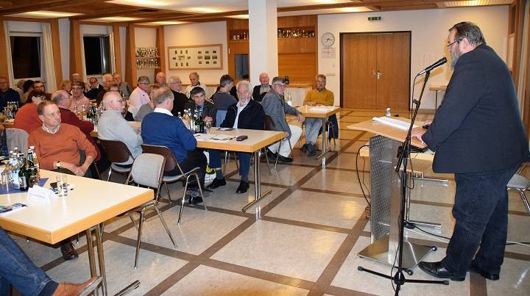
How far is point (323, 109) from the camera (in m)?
6.906
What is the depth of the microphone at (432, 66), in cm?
255.1
